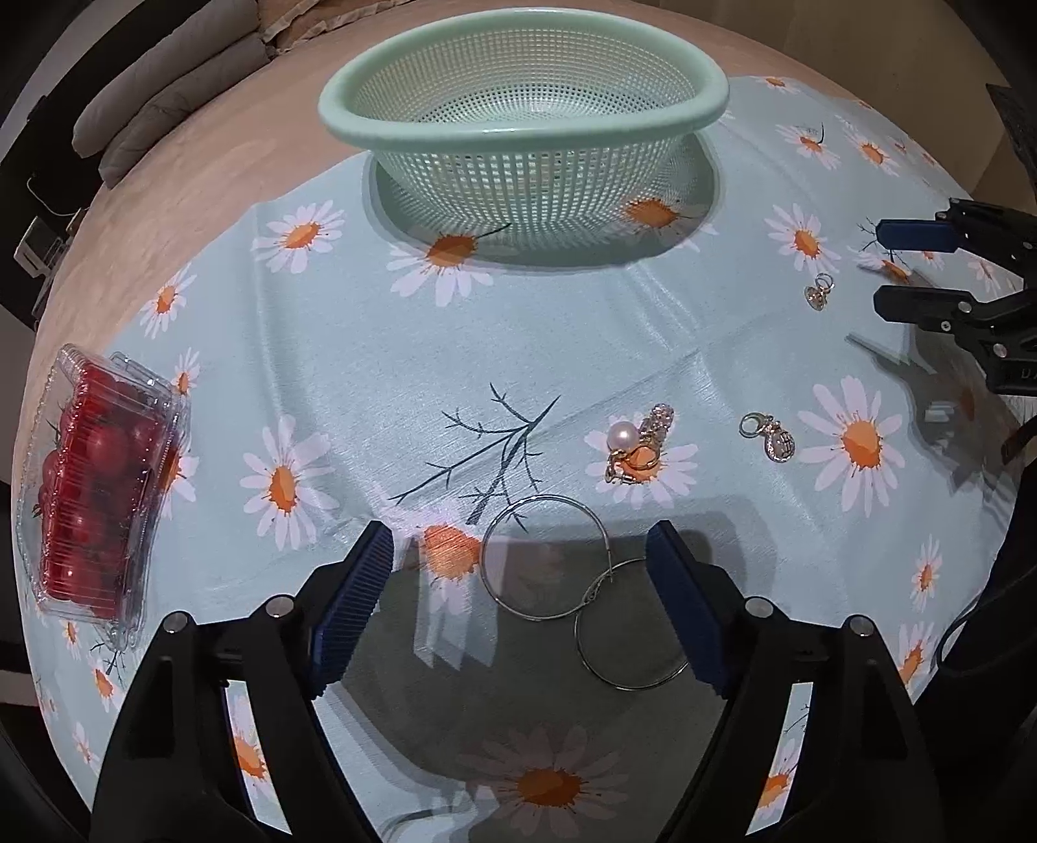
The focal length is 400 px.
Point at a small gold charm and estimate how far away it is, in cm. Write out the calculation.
Pixel: (635, 449)
Edges: (607, 433), (661, 451)
Apparent size = sqrt((661 - 607)^2 + (451 - 433)^2) = 57 px
True size ≈ 2.1 cm
Depth = focal length * true size / apparent size = 400 * 2.1 / 57 = 14.7 cm
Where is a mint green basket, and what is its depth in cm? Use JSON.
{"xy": [433, 106], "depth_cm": 20.9}
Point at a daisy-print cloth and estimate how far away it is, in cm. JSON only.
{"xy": [369, 358], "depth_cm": 16.0}
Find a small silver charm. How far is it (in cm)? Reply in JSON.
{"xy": [779, 446], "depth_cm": 13.3}
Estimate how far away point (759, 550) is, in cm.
12.0
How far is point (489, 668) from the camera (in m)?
0.115
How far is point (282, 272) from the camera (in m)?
0.181
